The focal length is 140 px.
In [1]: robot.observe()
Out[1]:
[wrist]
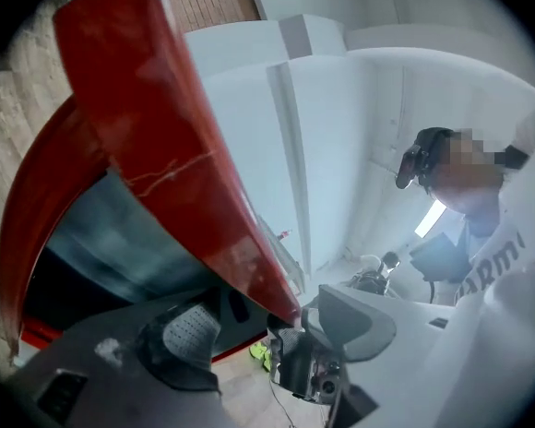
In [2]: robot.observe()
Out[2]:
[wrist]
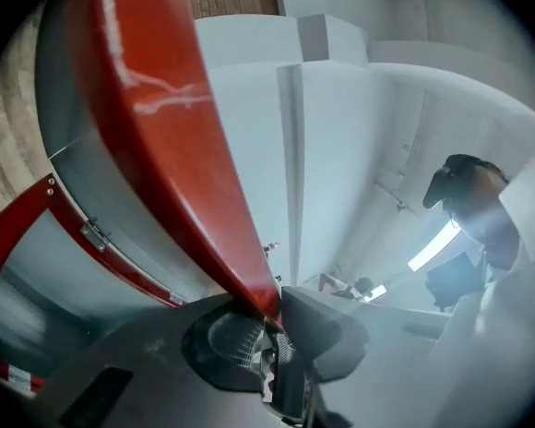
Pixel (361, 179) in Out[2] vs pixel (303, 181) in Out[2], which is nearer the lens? pixel (303, 181) in Out[2]
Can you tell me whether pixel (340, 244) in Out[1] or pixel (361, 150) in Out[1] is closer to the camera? pixel (361, 150) in Out[1]
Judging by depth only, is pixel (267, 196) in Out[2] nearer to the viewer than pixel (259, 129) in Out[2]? no
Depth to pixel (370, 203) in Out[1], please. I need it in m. 2.63 meters
